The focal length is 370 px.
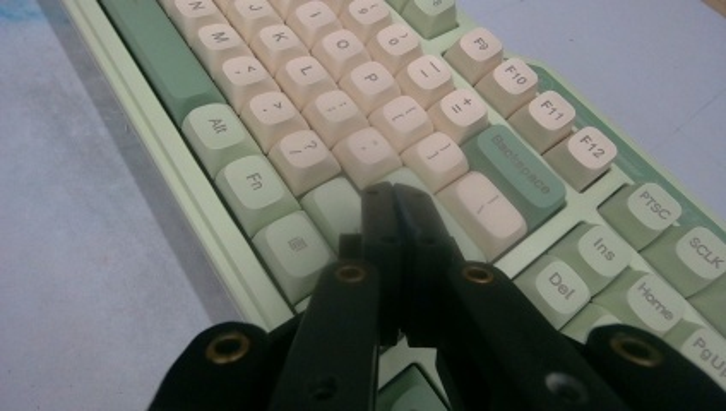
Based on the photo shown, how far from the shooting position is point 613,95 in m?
0.21

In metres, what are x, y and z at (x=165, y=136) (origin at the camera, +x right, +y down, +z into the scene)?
(-0.064, -0.022, 0.121)

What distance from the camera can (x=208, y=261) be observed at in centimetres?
11.4

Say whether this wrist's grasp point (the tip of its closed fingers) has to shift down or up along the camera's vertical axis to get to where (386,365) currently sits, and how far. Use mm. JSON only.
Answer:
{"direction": "down", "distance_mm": 33}

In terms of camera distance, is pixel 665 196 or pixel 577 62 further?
pixel 577 62

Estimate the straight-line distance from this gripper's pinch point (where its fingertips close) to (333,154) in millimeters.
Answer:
30

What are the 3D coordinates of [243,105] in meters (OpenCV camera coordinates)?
(-0.039, -0.033, 0.124)

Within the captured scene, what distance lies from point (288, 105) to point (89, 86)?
0.293ft

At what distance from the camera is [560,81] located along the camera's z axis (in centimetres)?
15.4

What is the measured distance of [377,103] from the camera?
0.13 meters

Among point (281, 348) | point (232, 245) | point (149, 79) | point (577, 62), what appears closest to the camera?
point (281, 348)

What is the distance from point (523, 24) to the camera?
0.23m

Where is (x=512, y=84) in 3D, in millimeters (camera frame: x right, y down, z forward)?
(56, -45, 137)

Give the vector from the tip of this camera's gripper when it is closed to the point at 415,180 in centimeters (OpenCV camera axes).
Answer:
(0.8, -1.4, 0.7)

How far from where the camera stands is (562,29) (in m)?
0.23

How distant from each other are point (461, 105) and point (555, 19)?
0.16 m

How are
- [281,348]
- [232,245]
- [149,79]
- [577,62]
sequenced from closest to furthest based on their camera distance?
[281,348] < [232,245] < [149,79] < [577,62]

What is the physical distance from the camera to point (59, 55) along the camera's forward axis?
0.500 ft

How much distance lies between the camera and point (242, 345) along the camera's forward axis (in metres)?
0.06

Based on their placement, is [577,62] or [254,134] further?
[577,62]

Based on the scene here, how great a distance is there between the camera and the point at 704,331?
0.10 m

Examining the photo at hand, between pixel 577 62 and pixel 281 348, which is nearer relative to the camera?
pixel 281 348

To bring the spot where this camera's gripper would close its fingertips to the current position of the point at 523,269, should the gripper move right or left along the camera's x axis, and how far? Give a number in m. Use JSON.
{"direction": "right", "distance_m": 0.041}

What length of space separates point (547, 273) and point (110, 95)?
0.17 m

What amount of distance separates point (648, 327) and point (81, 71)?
221 mm

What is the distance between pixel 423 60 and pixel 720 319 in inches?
4.98
